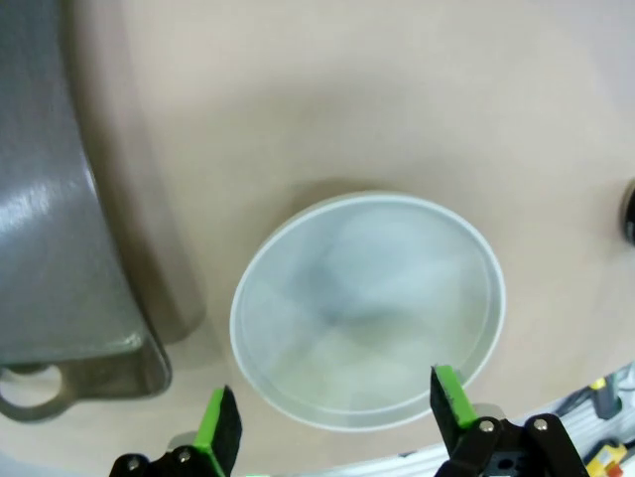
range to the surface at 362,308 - 19 centimetres
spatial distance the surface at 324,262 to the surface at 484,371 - 16 centimetres
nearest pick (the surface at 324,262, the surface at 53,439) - the surface at 324,262
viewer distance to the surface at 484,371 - 23 centimetres
